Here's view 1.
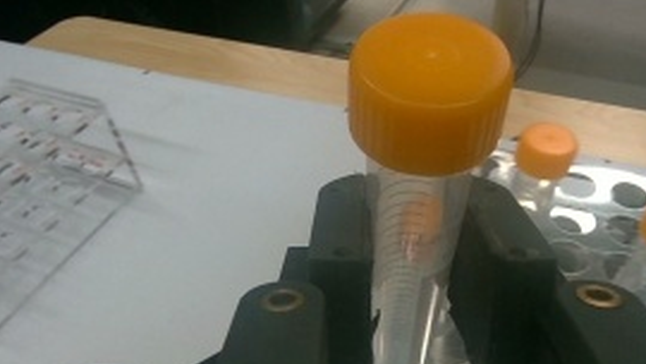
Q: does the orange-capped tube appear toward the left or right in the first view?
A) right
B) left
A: A) right
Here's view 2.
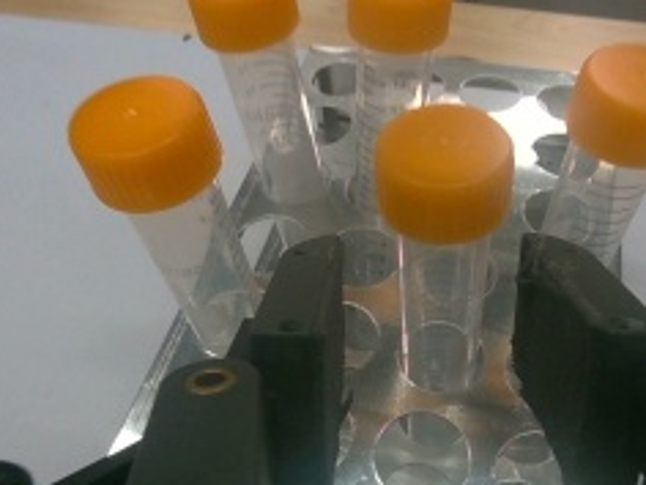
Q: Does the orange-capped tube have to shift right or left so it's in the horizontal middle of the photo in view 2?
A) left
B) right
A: A) left
